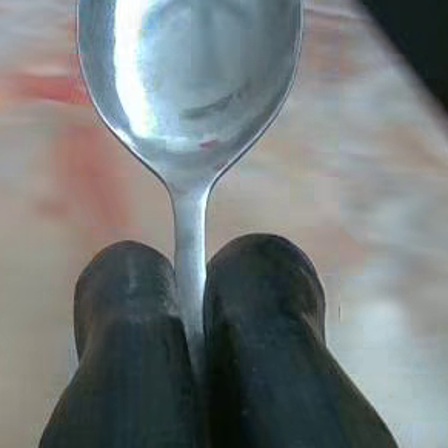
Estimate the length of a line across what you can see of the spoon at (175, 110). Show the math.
Actual size ≈ 3.4 cm
Edge pixels: (96, 110), (279, 110)
Size in the image = 279 − 96 = 183 px
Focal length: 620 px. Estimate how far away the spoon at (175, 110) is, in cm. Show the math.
Distance from the camera = focal length × actual size / size in the image = 620 × 3.4 / 183 = 11.5 cm
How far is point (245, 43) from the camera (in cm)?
11.1
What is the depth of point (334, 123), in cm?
28.5
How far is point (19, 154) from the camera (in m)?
0.283
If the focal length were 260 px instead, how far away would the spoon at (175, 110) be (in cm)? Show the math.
Distance from the camera = focal length × actual size / size in the image = 260 × 3.4 / 183 = 4.8 cm
